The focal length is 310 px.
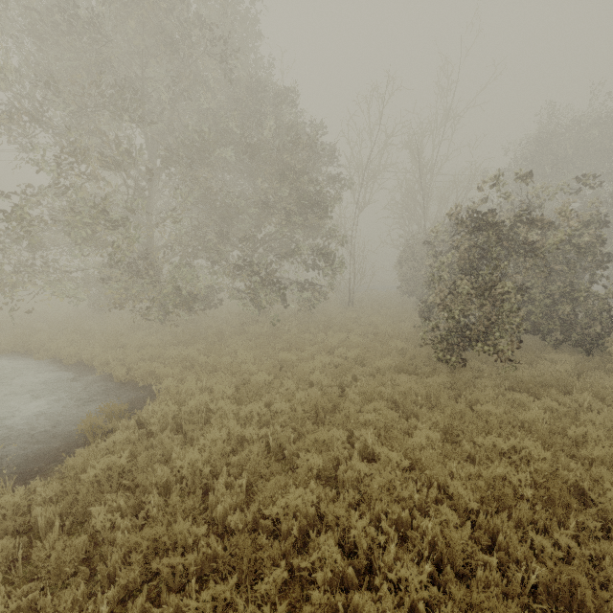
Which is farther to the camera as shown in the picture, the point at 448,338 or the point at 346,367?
the point at 346,367

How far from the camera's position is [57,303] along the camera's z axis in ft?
72.1

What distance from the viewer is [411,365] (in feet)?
32.3

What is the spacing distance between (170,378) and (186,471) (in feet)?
14.2

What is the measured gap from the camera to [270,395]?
7906mm

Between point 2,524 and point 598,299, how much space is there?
1607 centimetres

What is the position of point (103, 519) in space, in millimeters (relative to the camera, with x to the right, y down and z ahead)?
(-2910, 3061, 4402)

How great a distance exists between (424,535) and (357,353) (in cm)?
687

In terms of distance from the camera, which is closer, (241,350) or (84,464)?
(84,464)

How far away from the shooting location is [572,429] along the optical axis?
19.8 feet

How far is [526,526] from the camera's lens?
4141 mm

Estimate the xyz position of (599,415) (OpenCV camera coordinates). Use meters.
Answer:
(6.81, 2.53, 7.13)

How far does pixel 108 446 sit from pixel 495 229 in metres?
9.84

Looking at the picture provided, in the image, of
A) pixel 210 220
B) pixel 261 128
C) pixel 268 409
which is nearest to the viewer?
pixel 268 409

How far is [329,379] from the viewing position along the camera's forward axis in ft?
28.8

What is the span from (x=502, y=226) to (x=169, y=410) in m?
8.93

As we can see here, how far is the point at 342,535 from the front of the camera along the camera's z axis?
13.3ft

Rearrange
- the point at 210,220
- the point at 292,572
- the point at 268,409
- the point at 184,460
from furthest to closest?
the point at 210,220 → the point at 268,409 → the point at 184,460 → the point at 292,572

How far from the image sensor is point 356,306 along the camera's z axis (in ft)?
67.4

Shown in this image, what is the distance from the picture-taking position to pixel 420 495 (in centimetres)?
456

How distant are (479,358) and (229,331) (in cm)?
1061

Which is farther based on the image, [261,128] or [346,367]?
[261,128]

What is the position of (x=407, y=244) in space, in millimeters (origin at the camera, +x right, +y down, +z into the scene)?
(6862, -4195, 20812)
